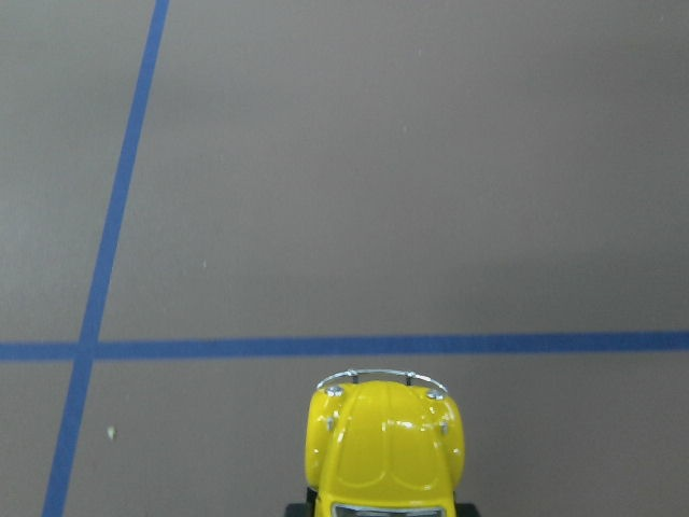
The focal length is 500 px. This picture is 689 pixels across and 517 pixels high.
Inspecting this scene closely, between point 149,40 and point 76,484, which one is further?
point 149,40

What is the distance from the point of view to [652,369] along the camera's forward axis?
0.804 ft

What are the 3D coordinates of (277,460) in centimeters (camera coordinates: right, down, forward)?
(-3.2, 9.4, 23.5)

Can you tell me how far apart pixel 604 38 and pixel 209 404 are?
34.0 cm

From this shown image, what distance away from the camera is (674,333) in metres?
0.252

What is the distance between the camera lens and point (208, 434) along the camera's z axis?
0.791 ft

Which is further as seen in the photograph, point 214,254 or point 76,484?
point 214,254

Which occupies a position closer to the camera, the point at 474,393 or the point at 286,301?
the point at 474,393

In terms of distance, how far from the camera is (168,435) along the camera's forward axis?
9.51 inches

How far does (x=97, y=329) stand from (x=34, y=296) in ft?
0.141

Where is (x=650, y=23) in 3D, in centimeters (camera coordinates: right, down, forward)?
(21.0, -16.3, 34.0)

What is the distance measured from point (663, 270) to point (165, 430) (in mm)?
270

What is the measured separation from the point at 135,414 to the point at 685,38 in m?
0.411

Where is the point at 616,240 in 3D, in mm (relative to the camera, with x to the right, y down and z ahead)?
(150, -11, 275)

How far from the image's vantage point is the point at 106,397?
250mm

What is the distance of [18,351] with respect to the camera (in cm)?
26.1

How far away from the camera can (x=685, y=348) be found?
0.249m

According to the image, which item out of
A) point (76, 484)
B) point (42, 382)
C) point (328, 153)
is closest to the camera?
point (76, 484)

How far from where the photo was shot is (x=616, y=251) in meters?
0.272

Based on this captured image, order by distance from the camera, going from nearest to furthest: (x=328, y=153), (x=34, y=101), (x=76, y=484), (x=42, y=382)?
(x=76, y=484), (x=42, y=382), (x=328, y=153), (x=34, y=101)

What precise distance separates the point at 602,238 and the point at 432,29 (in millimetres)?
182

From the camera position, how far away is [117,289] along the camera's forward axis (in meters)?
0.274

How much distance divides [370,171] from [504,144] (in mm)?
83
